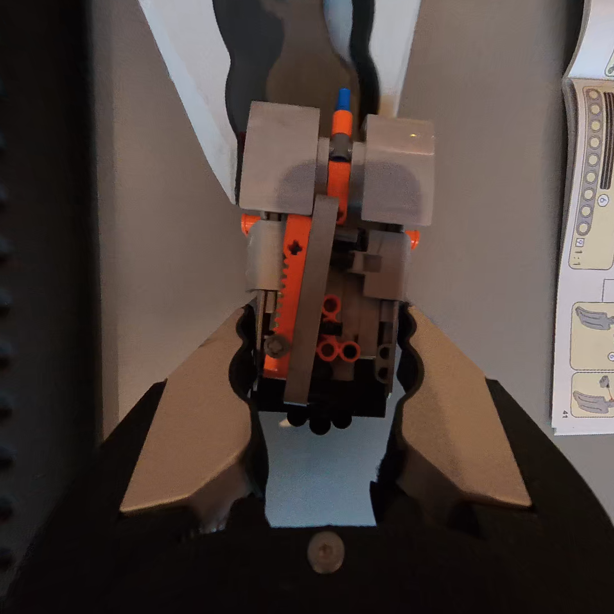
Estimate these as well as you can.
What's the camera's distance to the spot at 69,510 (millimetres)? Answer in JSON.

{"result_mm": 61}

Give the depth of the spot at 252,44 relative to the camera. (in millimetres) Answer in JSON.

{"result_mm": 168}

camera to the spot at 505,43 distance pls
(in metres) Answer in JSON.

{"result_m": 0.166}

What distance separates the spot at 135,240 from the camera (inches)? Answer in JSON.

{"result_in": 6.5}

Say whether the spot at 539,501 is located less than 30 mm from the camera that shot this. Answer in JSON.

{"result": false}

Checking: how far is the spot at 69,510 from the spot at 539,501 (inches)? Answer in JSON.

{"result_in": 3.5}

